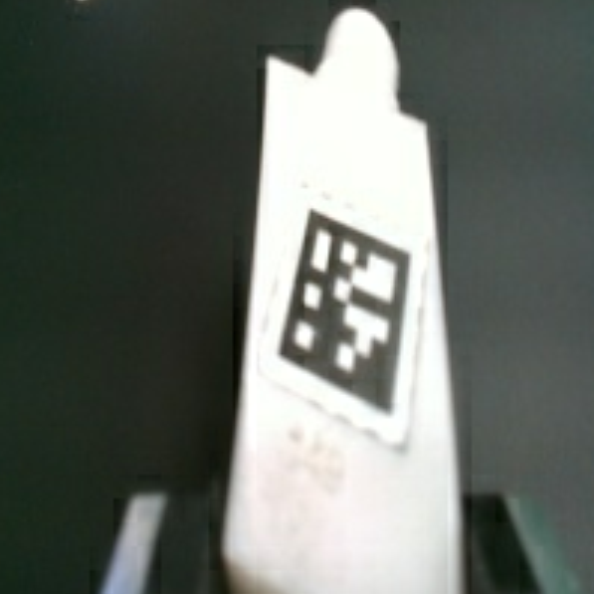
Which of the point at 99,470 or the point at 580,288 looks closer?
the point at 99,470

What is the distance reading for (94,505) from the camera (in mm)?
108

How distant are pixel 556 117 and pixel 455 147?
0.037 meters

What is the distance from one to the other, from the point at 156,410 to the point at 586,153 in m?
0.138

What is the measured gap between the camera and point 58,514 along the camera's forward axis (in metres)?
0.107

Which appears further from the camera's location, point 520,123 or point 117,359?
point 520,123

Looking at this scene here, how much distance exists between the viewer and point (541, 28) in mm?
170

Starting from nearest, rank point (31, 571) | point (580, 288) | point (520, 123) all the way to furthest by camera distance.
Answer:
1. point (31, 571)
2. point (580, 288)
3. point (520, 123)

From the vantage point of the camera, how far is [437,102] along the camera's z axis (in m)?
0.155

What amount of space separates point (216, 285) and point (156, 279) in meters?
0.016

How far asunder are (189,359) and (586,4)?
16.5cm

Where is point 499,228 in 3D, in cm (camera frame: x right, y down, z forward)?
(6.0, -1.1, 13.7)

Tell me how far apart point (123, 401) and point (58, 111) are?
66 millimetres

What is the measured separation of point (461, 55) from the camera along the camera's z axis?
6.43 inches

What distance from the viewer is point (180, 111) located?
0.494ft

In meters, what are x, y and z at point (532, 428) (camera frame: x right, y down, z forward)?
(0.059, 0.018, 0.116)

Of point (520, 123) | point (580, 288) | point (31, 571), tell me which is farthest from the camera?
point (520, 123)

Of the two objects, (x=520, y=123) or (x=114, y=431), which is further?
(x=520, y=123)

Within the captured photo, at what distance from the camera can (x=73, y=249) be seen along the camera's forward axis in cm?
13.2

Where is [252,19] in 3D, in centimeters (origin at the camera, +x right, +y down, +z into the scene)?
(-1.6, -5.5, 16.7)

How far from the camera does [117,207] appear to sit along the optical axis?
0.451 ft

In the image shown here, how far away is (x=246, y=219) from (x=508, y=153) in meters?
0.084

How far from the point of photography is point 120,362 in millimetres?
121
